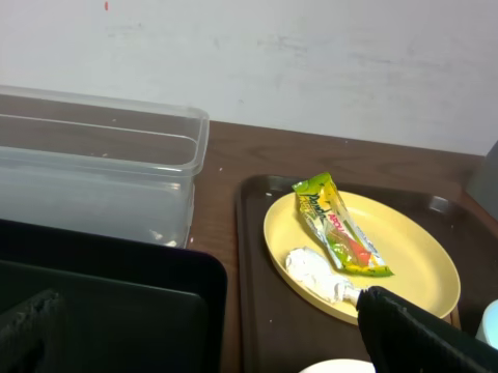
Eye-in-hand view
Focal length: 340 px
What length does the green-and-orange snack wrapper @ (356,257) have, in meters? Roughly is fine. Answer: 0.12 meters
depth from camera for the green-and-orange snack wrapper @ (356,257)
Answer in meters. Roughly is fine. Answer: 0.32 meters
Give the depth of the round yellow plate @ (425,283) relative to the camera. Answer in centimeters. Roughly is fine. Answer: 32 centimeters
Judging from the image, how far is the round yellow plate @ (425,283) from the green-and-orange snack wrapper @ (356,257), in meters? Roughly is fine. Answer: 0.07 meters
